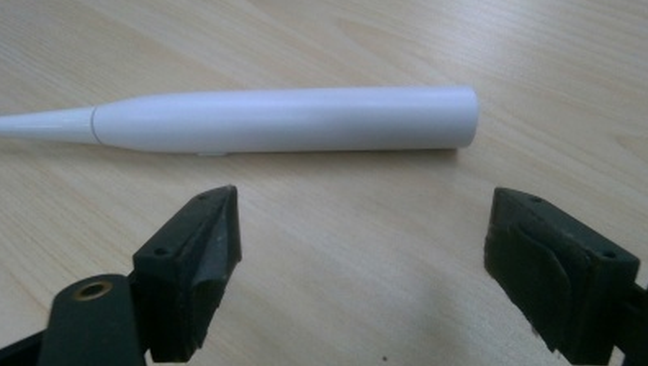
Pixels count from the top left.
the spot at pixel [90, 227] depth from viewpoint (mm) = 140
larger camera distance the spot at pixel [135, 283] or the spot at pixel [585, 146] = spot at pixel [585, 146]
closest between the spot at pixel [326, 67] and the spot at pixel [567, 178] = spot at pixel [567, 178]
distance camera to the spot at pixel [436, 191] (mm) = 144
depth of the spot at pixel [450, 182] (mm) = 146
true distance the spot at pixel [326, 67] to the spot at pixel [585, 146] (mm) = 123
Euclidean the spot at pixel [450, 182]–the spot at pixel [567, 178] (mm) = 49
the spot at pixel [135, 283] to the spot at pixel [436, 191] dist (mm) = 113
